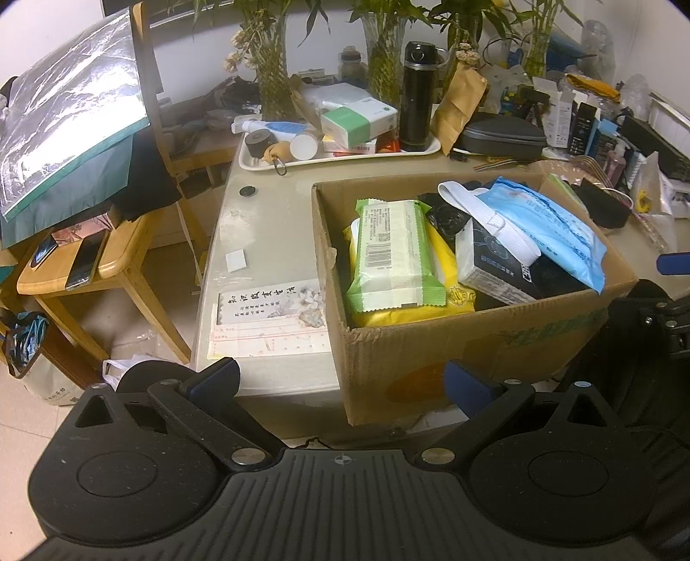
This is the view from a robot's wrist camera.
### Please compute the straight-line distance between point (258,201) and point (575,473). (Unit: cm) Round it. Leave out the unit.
56

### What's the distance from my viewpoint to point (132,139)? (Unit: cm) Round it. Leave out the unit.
49

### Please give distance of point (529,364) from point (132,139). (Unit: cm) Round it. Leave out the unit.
73

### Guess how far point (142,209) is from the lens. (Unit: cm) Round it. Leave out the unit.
58

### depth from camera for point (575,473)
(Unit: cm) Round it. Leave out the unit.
5

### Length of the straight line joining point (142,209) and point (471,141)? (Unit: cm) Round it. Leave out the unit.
71

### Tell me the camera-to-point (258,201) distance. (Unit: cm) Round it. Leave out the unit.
54

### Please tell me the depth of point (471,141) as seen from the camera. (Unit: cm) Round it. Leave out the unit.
57

